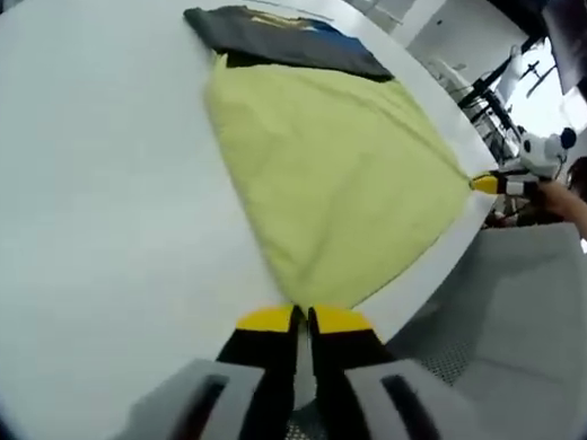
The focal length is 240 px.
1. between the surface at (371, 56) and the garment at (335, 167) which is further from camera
surface at (371, 56)
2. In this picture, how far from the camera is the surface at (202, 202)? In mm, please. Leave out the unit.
134
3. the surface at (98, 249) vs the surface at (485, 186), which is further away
surface at (485, 186)
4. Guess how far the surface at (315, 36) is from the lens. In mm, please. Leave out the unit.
304
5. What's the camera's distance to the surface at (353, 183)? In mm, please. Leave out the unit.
191
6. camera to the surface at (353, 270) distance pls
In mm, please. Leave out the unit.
157
